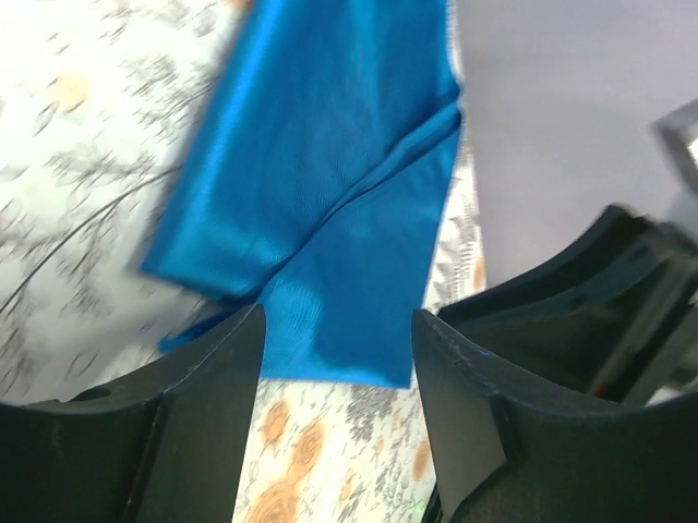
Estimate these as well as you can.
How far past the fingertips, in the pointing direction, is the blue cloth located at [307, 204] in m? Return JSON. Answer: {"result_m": 0.077}
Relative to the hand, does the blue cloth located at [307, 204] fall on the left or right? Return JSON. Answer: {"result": "left"}
